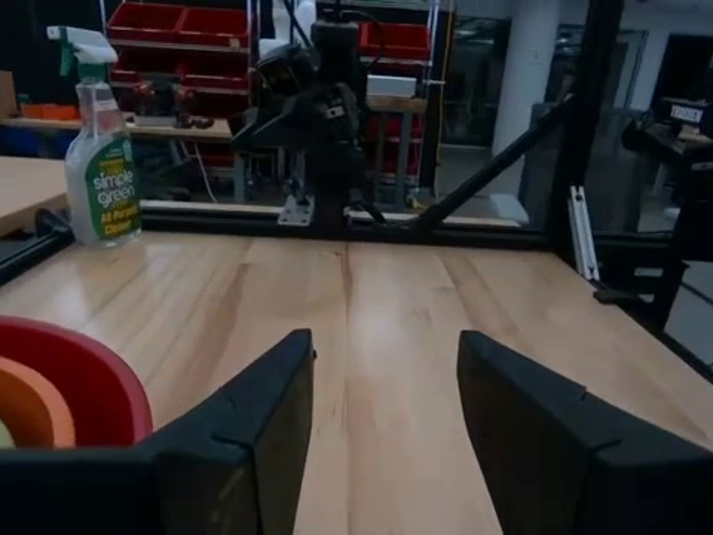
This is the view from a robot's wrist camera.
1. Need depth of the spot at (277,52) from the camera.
0.555 m.
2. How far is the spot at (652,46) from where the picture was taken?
4.819 m.
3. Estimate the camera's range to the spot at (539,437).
0.071 m.
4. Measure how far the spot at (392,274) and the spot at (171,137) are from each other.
2.535 m.
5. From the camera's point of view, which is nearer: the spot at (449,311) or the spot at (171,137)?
The spot at (449,311).
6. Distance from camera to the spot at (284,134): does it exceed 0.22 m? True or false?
True.
